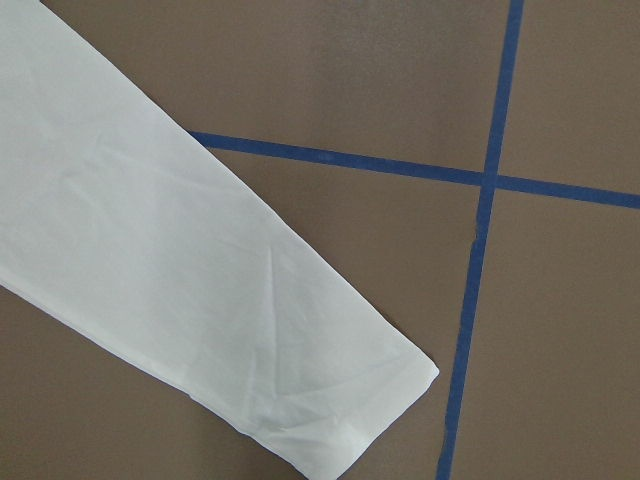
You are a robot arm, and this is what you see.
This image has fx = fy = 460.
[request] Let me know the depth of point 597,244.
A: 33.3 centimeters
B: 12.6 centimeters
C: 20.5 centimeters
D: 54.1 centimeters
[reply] A: 33.3 centimeters
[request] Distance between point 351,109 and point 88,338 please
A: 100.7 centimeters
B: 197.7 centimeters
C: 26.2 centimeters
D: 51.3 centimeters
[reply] C: 26.2 centimeters
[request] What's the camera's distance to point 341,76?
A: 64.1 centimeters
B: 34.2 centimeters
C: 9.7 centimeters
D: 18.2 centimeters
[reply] B: 34.2 centimeters
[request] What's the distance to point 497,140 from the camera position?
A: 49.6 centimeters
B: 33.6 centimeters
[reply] B: 33.6 centimeters
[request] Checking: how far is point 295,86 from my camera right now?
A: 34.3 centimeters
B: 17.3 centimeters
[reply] A: 34.3 centimeters
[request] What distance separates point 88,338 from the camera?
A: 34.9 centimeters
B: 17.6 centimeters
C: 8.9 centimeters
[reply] A: 34.9 centimeters
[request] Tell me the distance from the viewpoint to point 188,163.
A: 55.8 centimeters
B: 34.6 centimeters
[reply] B: 34.6 centimeters
